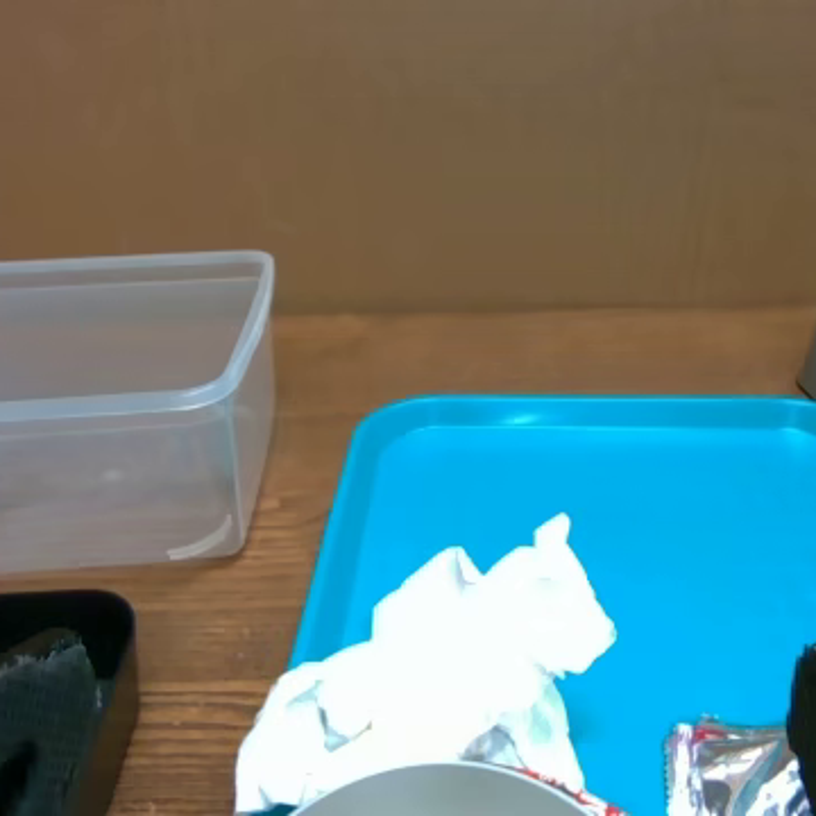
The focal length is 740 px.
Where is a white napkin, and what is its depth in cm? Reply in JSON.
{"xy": [438, 692], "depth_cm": 23.9}
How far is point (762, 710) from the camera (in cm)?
27.8
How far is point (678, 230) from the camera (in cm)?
59.4
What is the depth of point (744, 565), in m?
0.347
